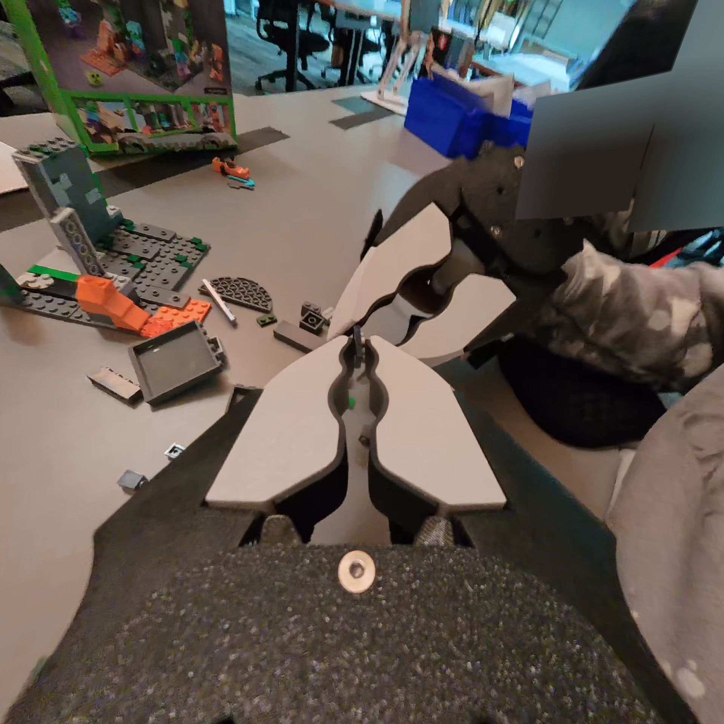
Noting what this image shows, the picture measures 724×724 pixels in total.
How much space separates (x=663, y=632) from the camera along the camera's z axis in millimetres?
171

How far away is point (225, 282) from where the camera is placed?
27.9 centimetres

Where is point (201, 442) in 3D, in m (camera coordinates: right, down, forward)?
(-0.040, 0.020, 0.076)

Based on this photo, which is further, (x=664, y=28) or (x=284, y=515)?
(x=664, y=28)

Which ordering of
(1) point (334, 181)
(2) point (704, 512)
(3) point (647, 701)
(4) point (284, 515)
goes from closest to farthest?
(3) point (647, 701), (4) point (284, 515), (2) point (704, 512), (1) point (334, 181)

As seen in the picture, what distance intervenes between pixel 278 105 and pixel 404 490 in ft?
2.754

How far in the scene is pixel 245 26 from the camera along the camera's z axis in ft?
14.433

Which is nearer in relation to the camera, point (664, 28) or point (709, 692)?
point (664, 28)

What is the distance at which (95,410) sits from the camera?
18.9 centimetres

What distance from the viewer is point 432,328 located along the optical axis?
155 mm

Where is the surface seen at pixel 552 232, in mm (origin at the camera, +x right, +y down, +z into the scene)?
(101, -69, 162)

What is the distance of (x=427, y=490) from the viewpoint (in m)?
0.066

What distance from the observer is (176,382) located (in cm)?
20.9

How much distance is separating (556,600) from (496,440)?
0.118ft

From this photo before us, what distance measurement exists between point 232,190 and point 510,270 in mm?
371

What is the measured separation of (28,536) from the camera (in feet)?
0.483

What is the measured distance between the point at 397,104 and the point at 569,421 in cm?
111.6
